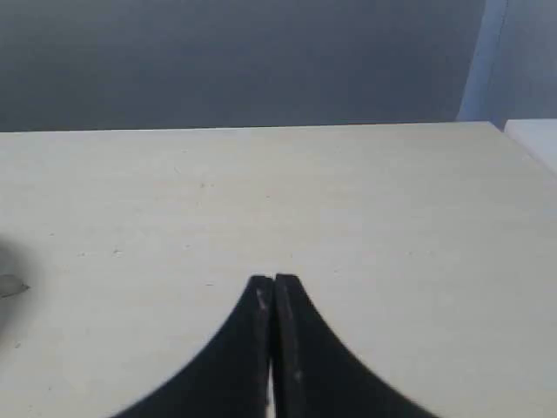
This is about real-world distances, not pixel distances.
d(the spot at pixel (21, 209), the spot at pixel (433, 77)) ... 722 mm.
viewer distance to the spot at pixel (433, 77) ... 829 mm.
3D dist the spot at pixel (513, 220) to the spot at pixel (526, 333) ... 153 mm.
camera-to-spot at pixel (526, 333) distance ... 333 mm.
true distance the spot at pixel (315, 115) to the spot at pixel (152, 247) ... 514 mm.
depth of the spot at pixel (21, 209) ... 472 mm.
